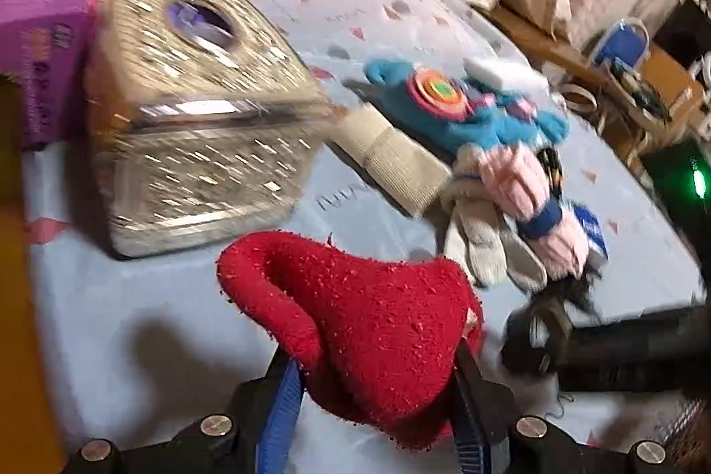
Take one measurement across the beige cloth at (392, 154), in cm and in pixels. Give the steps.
Actual size: about 4.7 cm
Endpoints: (371, 180), (407, 136)
Apparent size = sqrt((407 - 371)^2 + (180 - 136)^2) = 57 px
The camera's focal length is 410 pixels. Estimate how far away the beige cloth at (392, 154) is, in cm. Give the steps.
Depth = focal length * actual size / apparent size = 410 * 4.7 / 57 = 33.8 cm
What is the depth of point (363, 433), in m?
0.193
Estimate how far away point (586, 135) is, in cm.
65.0
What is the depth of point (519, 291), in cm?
31.4
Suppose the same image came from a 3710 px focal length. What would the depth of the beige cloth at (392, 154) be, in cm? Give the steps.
Depth = focal length * actual size / apparent size = 3710 * 4.7 / 57 = 305.9 cm
